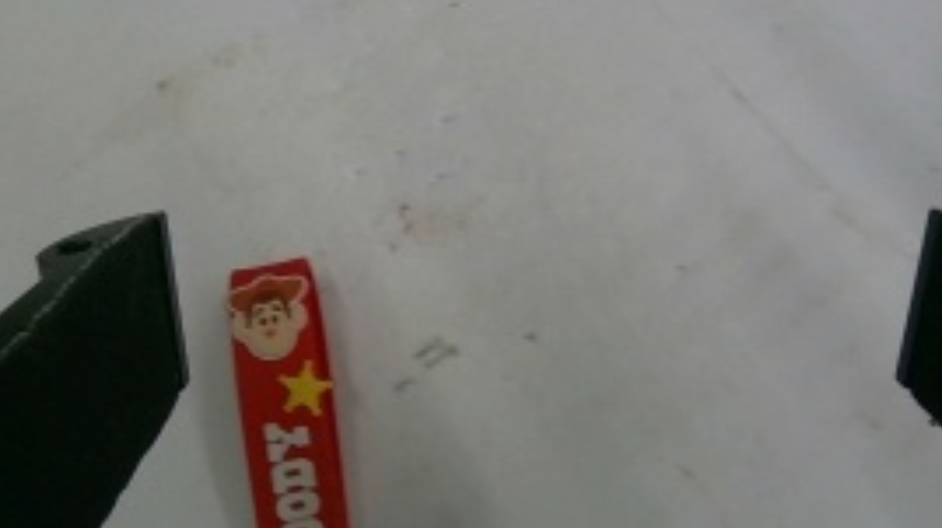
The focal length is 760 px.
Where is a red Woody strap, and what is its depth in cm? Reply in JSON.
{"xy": [285, 382], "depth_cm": 14.9}
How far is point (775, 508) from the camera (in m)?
0.15
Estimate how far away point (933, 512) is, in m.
0.15
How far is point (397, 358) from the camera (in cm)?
16.4
